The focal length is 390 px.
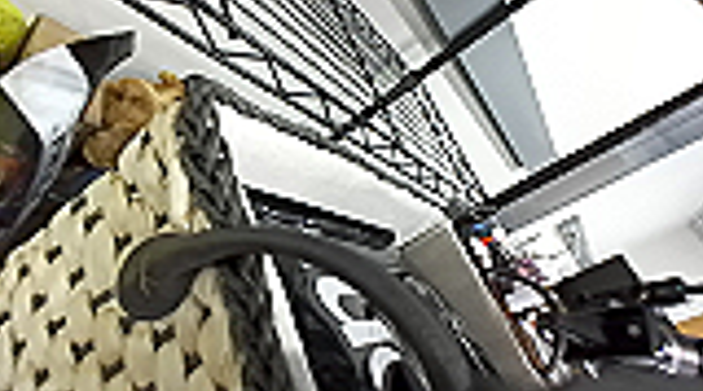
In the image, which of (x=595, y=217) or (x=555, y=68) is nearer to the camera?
(x=555, y=68)

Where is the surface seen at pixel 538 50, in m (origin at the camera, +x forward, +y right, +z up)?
(0.945, 0.441, 0.342)

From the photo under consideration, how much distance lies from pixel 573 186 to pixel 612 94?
93.0 cm

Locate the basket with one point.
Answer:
[98, 283]

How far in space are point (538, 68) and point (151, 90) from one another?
2.925ft

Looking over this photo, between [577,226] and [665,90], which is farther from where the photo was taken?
[577,226]

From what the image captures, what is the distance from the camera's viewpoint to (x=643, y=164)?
200.3 centimetres

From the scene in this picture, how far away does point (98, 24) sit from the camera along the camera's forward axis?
581 mm

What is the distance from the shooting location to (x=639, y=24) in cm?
98.4

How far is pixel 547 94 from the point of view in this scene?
1.11 m

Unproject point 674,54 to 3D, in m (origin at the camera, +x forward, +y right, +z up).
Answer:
(1.147, 0.925, 0.403)

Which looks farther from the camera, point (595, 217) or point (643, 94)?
point (595, 217)

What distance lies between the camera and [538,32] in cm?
89.5

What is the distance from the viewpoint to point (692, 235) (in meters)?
4.02

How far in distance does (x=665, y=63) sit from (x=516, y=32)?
640 mm

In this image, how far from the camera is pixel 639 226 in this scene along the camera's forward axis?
353.0 centimetres

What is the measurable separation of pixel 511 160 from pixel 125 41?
1.27 metres

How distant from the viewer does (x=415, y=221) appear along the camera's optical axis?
1.330 feet
